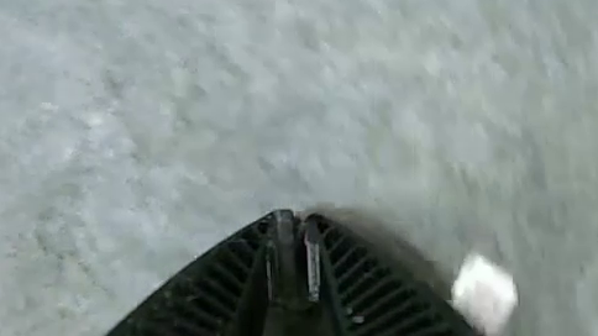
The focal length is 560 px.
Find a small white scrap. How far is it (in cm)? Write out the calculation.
Position in the image: (483, 298)
Opposite edges: (452, 283), (511, 311)
Apparent size = sqrt((511 - 452)**2 + (311 - 283)**2) = 65 px
Real size ~ 1.8 cm
Distance = focal length * real size / apparent size = 560 * 1.8 / 65 = 15.5 cm
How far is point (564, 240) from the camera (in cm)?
15.4
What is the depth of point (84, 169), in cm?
13.8
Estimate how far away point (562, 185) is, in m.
0.155
